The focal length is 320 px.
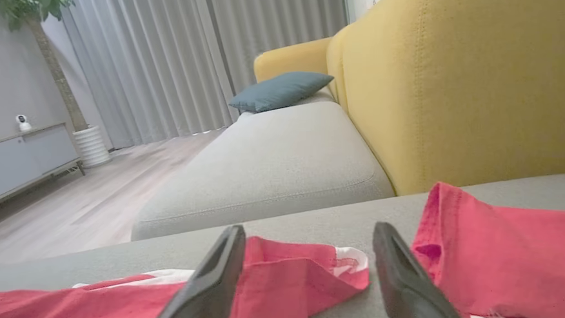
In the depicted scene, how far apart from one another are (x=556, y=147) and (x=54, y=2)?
3.648m

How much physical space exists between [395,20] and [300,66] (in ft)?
7.599

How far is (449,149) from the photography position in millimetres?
501

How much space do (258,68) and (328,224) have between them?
268.9 cm

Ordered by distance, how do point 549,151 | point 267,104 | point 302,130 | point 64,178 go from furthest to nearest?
point 64,178, point 267,104, point 302,130, point 549,151

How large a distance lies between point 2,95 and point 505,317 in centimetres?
357.3

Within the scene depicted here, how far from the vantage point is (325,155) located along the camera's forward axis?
2.362ft

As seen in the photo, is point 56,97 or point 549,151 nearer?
point 549,151

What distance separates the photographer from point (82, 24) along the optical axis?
3.751 metres

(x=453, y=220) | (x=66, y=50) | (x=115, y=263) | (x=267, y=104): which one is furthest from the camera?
(x=66, y=50)

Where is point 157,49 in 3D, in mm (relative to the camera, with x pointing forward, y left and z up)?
(3757, 1355, 1173)

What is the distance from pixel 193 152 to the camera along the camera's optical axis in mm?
2919

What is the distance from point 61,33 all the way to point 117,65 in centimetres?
57.9

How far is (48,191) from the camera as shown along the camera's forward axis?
2.676 metres

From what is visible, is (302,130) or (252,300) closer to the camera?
(252,300)

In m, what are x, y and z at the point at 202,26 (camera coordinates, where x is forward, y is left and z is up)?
(3.660, 0.832, 1.378)

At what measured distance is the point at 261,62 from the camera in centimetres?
290.1

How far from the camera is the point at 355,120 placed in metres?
1.157

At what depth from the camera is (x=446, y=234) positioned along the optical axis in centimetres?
21.1

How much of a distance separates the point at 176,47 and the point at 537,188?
12.686 ft

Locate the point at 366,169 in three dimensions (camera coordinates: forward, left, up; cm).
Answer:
(64.4, -17.2, -2.1)

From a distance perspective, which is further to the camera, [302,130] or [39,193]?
[39,193]

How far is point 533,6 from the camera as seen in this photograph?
0.433 meters
